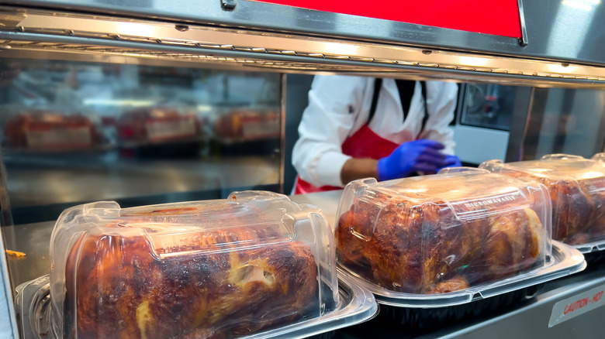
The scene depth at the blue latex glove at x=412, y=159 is 92.1 centimetres.
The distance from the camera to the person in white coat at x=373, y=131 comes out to 114.8 centimetres.
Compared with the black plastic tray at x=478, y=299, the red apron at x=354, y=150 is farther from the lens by 62.3 centimetres.
